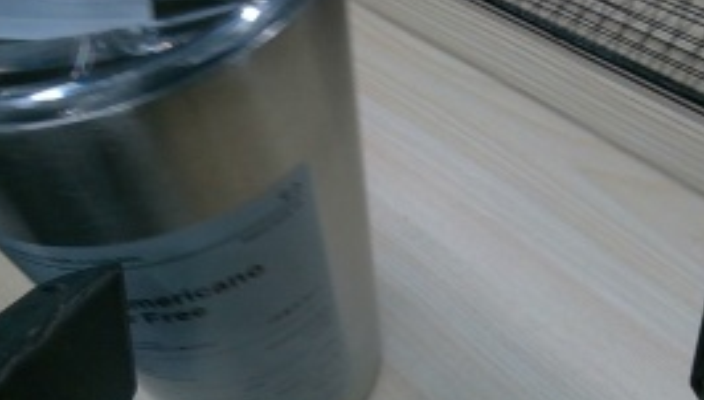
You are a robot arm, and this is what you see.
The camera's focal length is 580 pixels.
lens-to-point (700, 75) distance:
31.0 cm
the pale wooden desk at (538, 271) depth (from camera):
24.3 cm
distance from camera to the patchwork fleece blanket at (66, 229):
not found
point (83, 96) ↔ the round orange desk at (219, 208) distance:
no round orange desk in view
